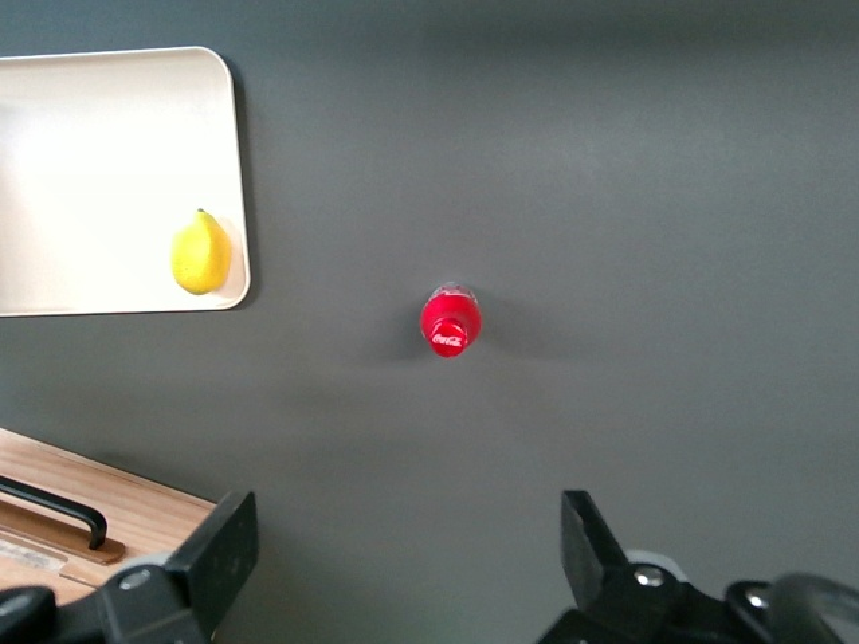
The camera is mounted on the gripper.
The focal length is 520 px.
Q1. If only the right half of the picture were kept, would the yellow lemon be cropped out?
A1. Yes

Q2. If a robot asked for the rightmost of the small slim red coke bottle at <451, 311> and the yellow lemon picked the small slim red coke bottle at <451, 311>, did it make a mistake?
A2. No

